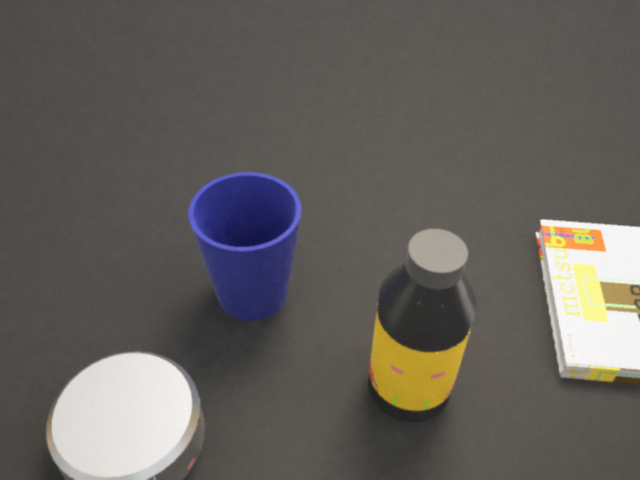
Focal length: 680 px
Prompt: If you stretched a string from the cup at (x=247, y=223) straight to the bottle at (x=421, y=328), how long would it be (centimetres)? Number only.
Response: 16.9

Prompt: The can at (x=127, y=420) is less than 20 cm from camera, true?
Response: No

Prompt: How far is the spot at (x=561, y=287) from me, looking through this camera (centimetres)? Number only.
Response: 47.5

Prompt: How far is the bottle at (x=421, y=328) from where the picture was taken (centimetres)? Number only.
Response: 35.2

